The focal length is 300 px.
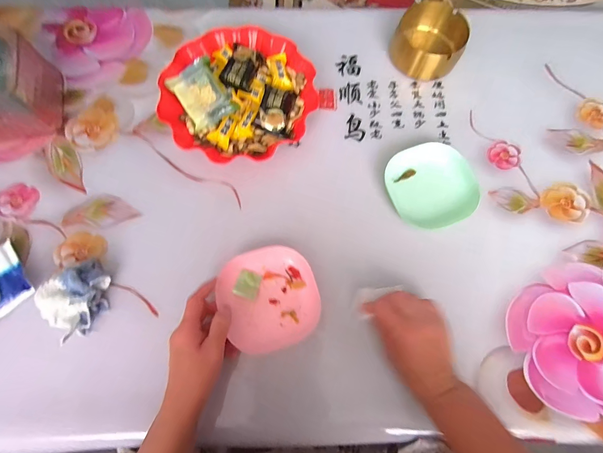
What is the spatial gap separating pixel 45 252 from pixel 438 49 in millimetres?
704

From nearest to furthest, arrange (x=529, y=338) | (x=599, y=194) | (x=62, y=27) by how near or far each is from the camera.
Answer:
(x=529, y=338)
(x=599, y=194)
(x=62, y=27)

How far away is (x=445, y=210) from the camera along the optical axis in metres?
0.442

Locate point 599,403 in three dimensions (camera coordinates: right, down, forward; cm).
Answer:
(38.0, 22.5, 38.7)

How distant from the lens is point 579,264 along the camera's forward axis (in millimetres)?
437

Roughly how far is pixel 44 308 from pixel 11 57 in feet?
1.113

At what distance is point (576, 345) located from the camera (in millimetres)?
409

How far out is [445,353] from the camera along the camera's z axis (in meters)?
0.345

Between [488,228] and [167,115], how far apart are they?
0.514 metres

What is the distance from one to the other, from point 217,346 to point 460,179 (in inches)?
15.81

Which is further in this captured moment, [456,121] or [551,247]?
[456,121]

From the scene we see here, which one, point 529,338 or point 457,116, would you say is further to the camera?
point 457,116

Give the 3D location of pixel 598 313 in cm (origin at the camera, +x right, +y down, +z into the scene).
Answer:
(41.3, 12.0, 42.2)

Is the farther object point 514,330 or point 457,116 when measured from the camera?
point 457,116

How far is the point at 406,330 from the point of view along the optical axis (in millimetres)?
351

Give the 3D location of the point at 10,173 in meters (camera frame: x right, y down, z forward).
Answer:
(-0.437, -0.080, 0.457)

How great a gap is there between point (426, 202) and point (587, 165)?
0.272 meters

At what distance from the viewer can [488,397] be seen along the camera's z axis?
15.24 inches

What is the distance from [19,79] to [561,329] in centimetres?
80.9

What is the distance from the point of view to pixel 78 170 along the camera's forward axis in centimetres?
46.2

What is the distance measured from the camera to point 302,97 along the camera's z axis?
47.8cm

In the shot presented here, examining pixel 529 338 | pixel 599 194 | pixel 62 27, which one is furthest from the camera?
pixel 62 27

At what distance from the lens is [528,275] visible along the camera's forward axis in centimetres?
43.9
